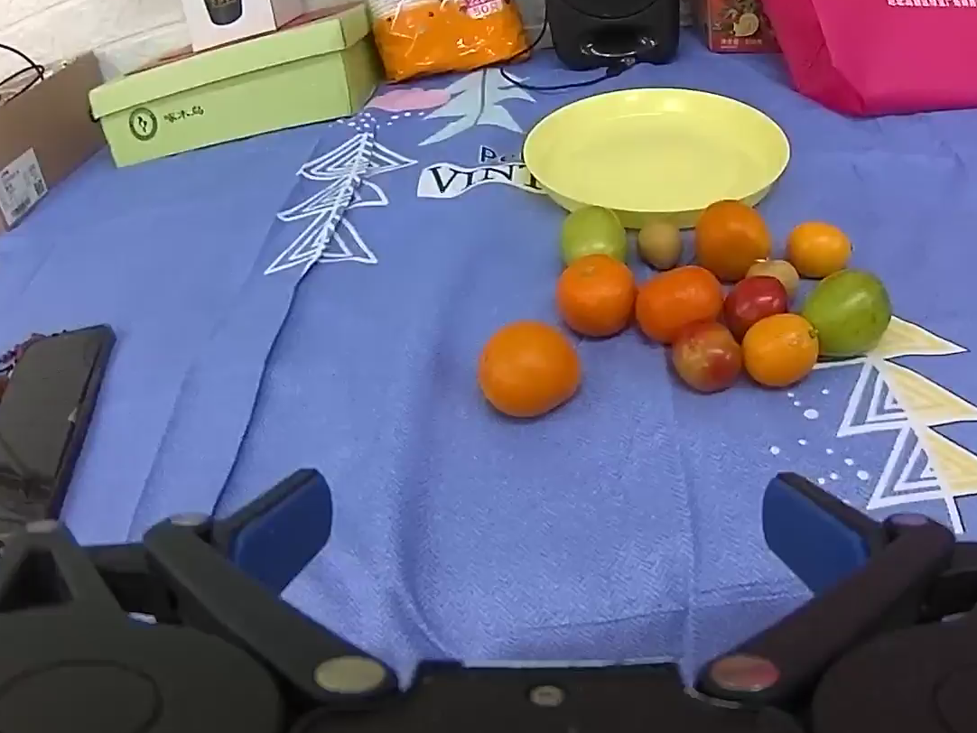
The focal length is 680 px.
Q1. Keeping the black phone where it is, which way must the orange located at column 526, row 360 be moved to reach it, right or left?
A1. left

Q2. If the orange located at column 526, row 360 marks the destination, how far should the yellow plate located at column 637, row 153 travel left/right, up/down and forward/back as the camera sees it?
A2. 7.4 centimetres to the left, 13.5 centimetres down, 19.0 centimetres back

Q3. Down or up: in the picture, where is the yellow plate located at column 637, row 153 compared with the black phone?
A3. up

Q4. Does the orange located at column 526, row 360 measure over 7 centimetres across? Reply YES or NO.
A4. NO

Q5. Which is it for the black phone to reach the yellow plate located at column 637, row 153: farther from the camera, or closer to it?
A5. farther

